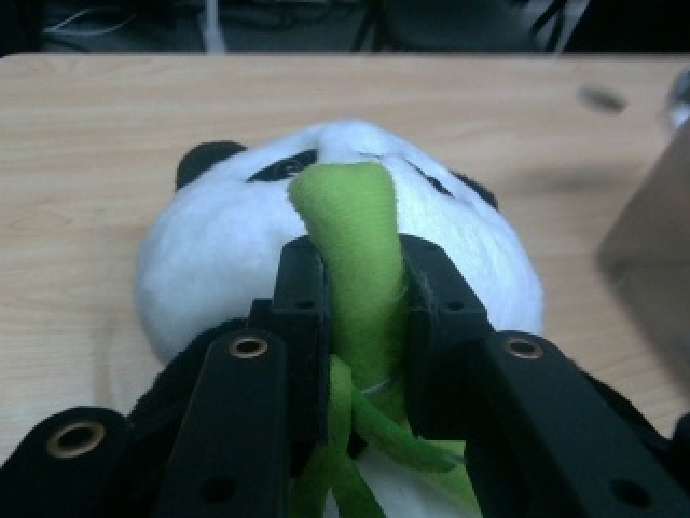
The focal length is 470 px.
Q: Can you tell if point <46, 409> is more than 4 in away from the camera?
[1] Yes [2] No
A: [1] Yes
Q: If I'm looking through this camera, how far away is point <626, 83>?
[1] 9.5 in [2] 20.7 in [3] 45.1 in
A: [2] 20.7 in
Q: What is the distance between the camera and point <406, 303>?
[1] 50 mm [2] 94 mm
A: [2] 94 mm
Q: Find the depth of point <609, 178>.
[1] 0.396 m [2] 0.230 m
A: [1] 0.396 m
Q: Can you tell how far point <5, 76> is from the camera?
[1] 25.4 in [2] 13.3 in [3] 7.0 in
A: [2] 13.3 in
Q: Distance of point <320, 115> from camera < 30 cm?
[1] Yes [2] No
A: [2] No
